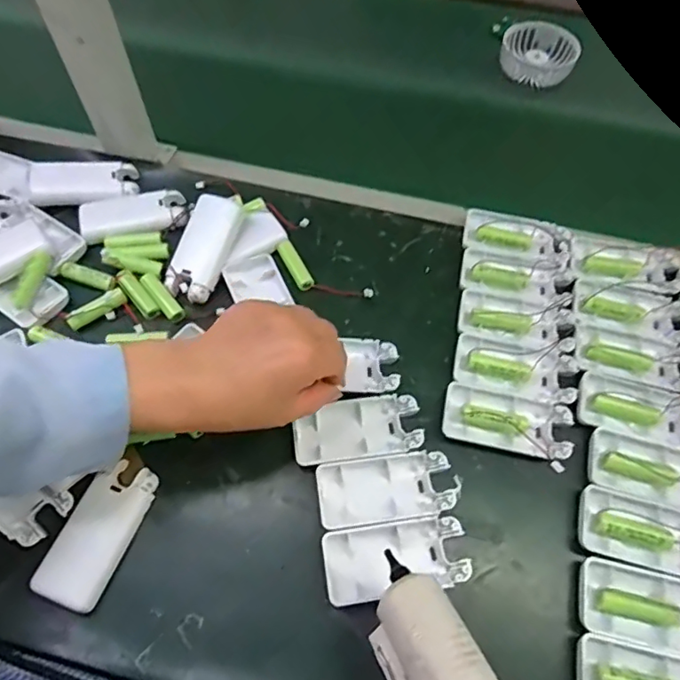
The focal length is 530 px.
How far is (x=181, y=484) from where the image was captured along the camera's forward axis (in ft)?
1.255

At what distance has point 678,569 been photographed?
0.356m

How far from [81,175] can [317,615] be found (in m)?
0.436

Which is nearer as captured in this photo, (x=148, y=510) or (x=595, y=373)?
(x=148, y=510)

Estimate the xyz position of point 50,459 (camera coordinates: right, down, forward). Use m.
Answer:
(-0.168, 0.069, 0.304)

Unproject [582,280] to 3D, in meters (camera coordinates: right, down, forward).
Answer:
(0.214, -0.052, 0.464)

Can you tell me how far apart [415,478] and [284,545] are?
104mm

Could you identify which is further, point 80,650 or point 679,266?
point 679,266

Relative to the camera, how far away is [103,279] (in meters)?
0.449

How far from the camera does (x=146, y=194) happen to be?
1.629ft

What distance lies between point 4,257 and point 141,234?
111 mm

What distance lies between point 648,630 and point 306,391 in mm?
268

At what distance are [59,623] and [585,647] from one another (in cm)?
33.5

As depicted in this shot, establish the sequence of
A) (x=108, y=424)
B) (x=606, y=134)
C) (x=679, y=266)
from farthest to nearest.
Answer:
(x=606, y=134)
(x=679, y=266)
(x=108, y=424)

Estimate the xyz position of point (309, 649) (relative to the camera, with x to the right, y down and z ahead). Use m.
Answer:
(-0.020, 0.198, 0.337)

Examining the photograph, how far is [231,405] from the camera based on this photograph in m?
0.320

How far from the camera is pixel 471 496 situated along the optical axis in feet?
1.261

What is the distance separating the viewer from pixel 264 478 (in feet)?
1.267

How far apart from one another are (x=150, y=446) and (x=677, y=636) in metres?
0.380

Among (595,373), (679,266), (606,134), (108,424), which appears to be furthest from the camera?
(606,134)

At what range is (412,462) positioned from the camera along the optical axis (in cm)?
38.7

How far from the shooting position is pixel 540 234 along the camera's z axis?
48.8 centimetres

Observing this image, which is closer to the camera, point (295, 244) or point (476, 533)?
point (476, 533)
